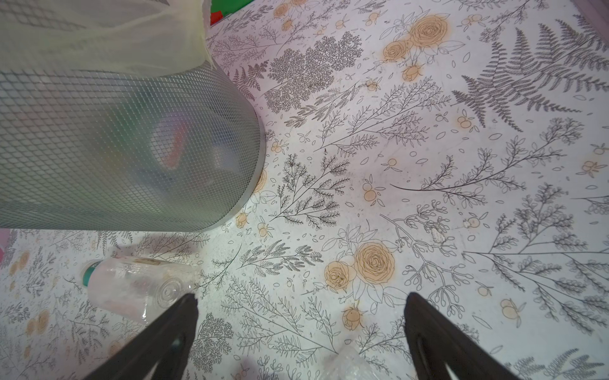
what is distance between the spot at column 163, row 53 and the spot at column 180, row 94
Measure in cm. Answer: 3
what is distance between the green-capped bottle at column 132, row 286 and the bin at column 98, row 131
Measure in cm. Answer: 20
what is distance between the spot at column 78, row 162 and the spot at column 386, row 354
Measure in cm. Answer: 28
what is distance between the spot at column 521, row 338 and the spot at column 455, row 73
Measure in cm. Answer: 24
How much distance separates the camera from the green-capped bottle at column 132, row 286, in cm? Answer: 26
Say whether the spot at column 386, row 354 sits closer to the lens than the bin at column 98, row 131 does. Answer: No
